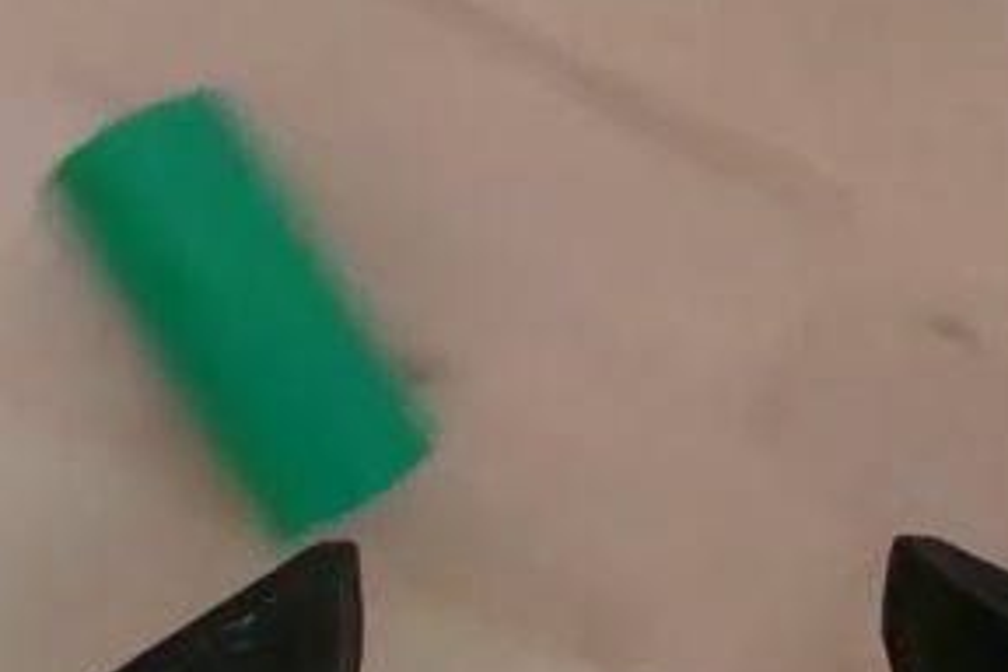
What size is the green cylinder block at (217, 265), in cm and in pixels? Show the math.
Actual span ≈ 5.9 cm
Edge pixels: (126, 121), (368, 502)
Span in pixels = √((368 - 126)² + (502 - 121)²) = 451 px
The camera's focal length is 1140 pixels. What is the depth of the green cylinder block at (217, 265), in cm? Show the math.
Depth = focal length · actual span / span in pixels = 1140 · 5.9 / 451 = 14.9 cm
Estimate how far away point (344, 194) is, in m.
0.175
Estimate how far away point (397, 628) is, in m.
0.175
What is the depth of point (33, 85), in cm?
16.4
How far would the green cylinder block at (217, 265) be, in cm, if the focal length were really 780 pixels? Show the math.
Depth = focal length · actual span / span in pixels = 780 · 5.9 / 451 = 10.2 cm
